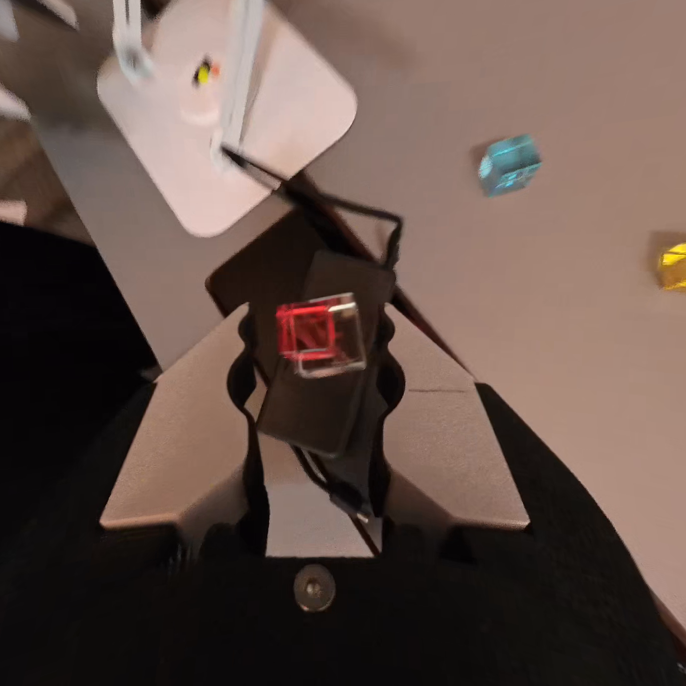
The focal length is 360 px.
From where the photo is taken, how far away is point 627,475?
0.703 ft

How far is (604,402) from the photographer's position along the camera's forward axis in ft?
0.728

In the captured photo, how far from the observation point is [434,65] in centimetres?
27.3

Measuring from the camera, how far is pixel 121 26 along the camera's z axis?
27.5cm

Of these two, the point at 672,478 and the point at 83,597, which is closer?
the point at 83,597

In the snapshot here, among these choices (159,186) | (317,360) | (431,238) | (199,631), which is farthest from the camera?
(159,186)

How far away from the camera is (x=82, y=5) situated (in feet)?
1.123

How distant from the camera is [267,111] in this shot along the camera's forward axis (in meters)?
0.285

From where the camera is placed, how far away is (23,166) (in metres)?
1.238

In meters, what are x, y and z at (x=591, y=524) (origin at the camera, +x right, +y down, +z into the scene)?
(0.042, 0.031, 0.065)

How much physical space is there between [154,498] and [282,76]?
0.334m

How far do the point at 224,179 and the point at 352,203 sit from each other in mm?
108

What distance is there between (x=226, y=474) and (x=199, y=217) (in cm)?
26.4

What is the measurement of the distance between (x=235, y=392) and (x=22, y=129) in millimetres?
1875

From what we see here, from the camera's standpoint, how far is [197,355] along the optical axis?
10.1 cm

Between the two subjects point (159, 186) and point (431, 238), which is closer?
point (431, 238)

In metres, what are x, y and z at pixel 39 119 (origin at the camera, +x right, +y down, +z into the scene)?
(-0.300, -0.219, 0.327)

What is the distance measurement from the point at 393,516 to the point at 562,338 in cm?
20.2

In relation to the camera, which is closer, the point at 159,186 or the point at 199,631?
the point at 199,631

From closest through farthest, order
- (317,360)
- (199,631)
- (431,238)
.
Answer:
(199,631) < (317,360) < (431,238)

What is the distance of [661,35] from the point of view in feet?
0.825

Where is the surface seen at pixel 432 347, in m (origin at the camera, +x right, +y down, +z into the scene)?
(0.026, 0.001, 0.109)

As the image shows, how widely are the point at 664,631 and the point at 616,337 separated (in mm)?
214
